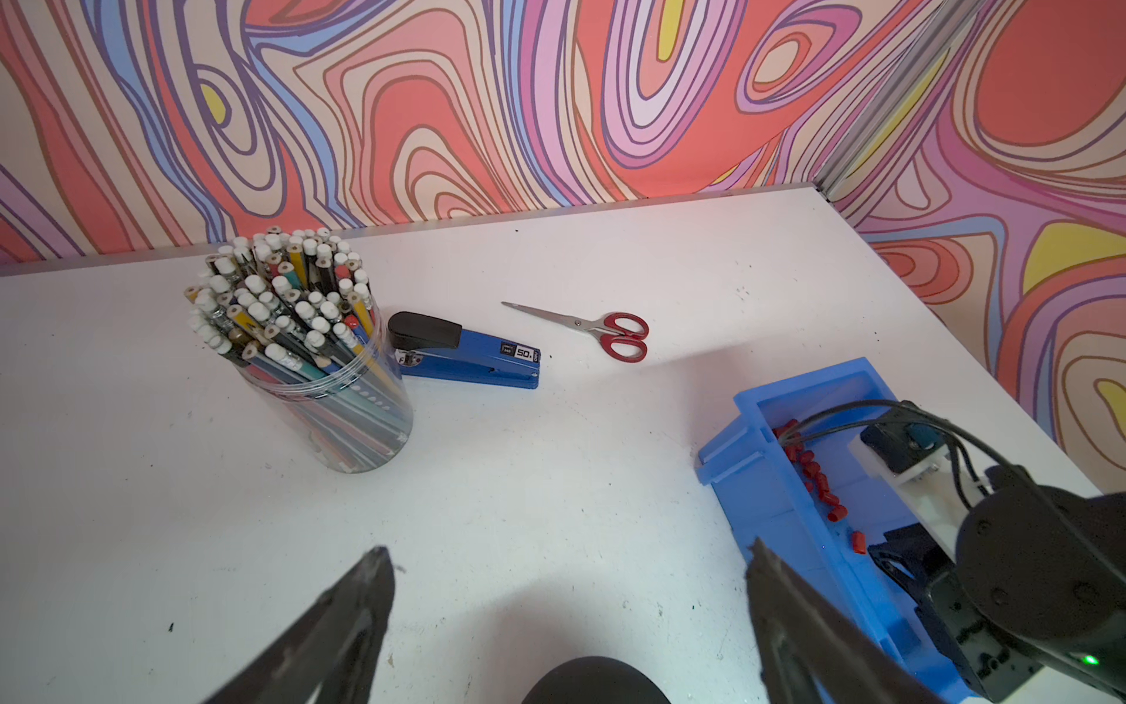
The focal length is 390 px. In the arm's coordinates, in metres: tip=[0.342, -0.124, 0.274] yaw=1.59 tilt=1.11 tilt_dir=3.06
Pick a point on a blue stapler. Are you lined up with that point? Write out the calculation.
Blue stapler: at (440, 350)
Where the gripper would land if it went straight down: (497, 627)
Error right in the image: about -0.077 m
Error up in the image: about 0.203 m
Image right, in the arm's axes = (cos(yaw), sin(yaw)) = (cos(1.59), sin(1.59)) = (-0.019, 1.000)
Image up, in the arm's axes = (-sin(yaw), cos(yaw)) = (-1.000, -0.019)
Move = error right * image right + error up * image up = -0.077 * (-0.019, 1.000) + 0.203 * (-1.000, -0.019) = (-0.202, -0.081) m
Goal = tip + move = (0.342, -0.124) + (-0.202, -0.081) = (0.140, -0.205) m
Distance to move = sqrt((-0.202)^2 + (-0.081)^2) = 0.218 m
Lined up (within 0.02 m)? 0.218 >= 0.02, so no
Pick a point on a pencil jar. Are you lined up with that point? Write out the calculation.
Pencil jar: at (349, 412)
Where the gripper would land if it went straight down: (497, 627)
Error right in the image: about -0.119 m
Error up in the image: about 0.111 m
Image right, in the arm's axes = (cos(yaw), sin(yaw)) = (cos(1.59), sin(1.59)) = (-0.019, 1.000)
Image up, in the arm's axes = (-sin(yaw), cos(yaw)) = (-1.000, -0.019)
Move = error right * image right + error up * image up = -0.119 * (-0.019, 1.000) + 0.111 * (-1.000, -0.019) = (-0.109, -0.121) m
Goal = tip + move = (0.342, -0.124) + (-0.109, -0.121) = (0.233, -0.245) m
Distance to move = sqrt((-0.109)^2 + (-0.121)^2) = 0.163 m
Lined up (within 0.02 m)? 0.163 >= 0.02, so no
